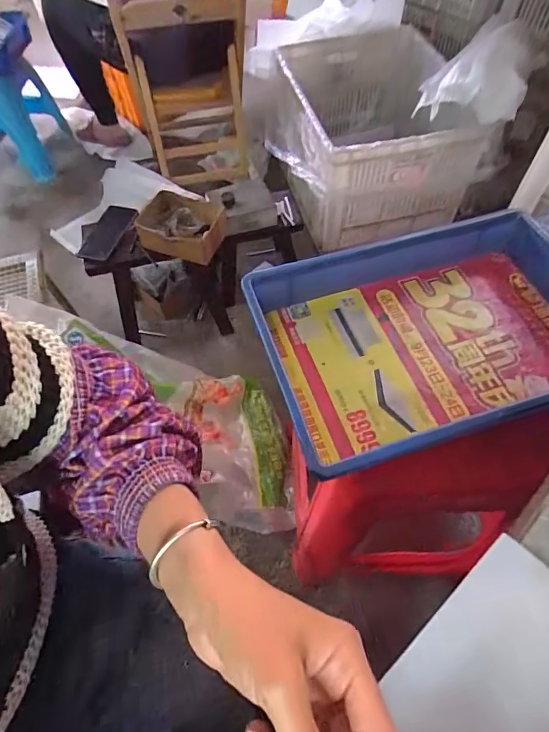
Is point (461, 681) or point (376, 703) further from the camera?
point (461, 681)

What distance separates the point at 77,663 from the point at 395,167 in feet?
3.899

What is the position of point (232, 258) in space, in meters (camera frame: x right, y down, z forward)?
(-0.109, -0.275, 1.109)

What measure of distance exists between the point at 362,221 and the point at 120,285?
0.721 meters

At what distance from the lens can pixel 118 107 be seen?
1582mm

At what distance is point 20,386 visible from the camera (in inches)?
9.67

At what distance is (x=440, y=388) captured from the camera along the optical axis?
55.1 cm

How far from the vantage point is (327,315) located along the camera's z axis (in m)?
0.615

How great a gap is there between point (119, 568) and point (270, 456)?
543 mm

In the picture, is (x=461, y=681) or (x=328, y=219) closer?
(x=461, y=681)

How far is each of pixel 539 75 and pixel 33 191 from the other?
1658 millimetres

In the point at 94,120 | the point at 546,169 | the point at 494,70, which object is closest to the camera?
the point at 546,169

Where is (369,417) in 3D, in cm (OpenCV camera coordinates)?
(11.8, 6.3, 53.4)

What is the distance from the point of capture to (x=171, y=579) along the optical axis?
26.3 centimetres

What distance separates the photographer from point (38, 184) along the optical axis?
1507mm

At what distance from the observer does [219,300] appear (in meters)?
1.173

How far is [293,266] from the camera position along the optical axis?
0.582 m

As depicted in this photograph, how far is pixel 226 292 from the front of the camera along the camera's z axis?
116.0 cm

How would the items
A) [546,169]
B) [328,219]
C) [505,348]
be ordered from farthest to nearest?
[328,219]
[546,169]
[505,348]

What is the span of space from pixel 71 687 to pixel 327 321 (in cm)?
47.8

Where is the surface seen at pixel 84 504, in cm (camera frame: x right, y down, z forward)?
(-13.2, 9.7, 30.0)

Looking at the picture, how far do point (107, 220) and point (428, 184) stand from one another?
0.846m

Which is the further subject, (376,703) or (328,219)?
(328,219)
